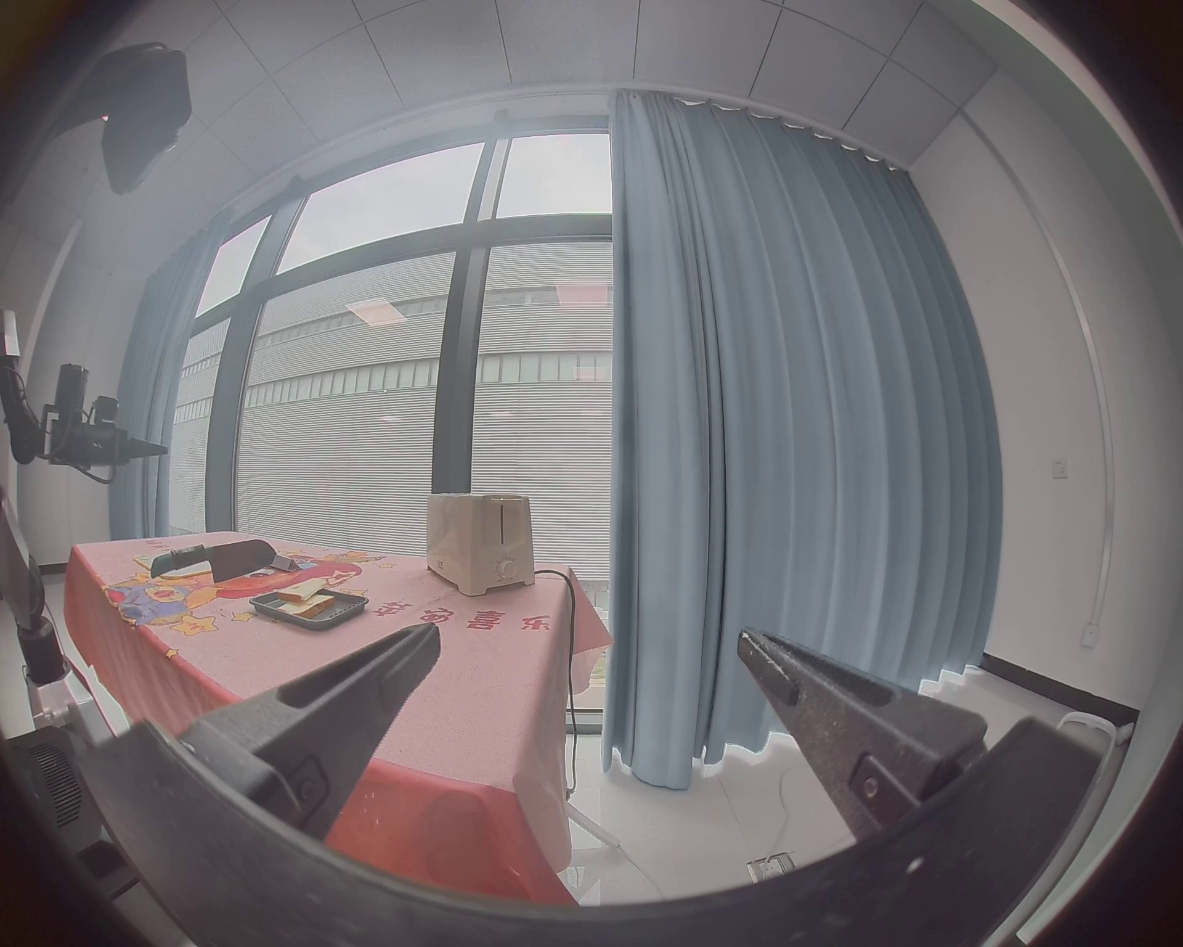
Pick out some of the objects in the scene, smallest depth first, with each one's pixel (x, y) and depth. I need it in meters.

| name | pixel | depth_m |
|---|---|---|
| black tray | [345, 605] | 0.376 |
| beige toaster | [477, 543] | 0.497 |

